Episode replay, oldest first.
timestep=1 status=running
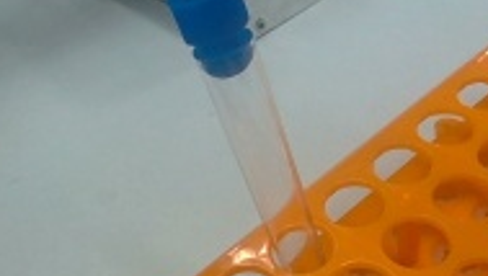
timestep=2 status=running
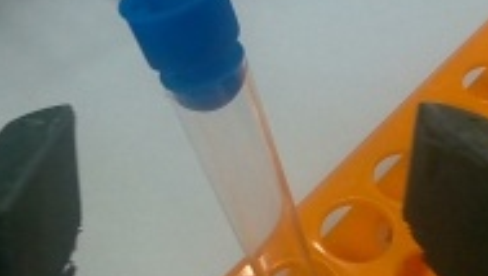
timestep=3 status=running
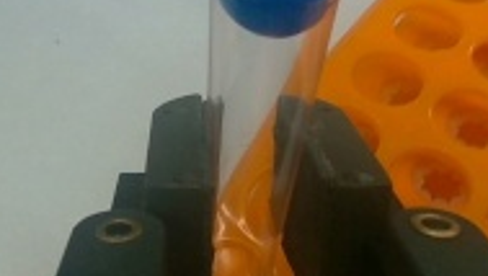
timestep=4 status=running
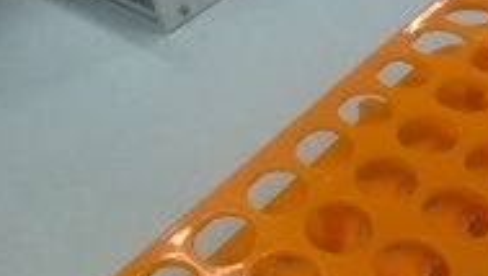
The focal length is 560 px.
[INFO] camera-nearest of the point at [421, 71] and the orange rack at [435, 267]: the orange rack at [435, 267]
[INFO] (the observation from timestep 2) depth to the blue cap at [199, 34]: 8.0cm
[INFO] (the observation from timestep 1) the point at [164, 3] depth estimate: 42.3cm
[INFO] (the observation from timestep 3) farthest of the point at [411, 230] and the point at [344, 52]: the point at [344, 52]
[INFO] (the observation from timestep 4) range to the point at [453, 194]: 16.1cm
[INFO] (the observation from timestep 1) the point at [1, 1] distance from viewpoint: 49.6cm
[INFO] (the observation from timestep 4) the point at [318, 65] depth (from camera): 29.5cm
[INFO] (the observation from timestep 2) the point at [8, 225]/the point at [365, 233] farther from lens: the point at [365, 233]
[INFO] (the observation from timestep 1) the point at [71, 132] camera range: 32.2cm
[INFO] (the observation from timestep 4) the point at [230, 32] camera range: 33.2cm
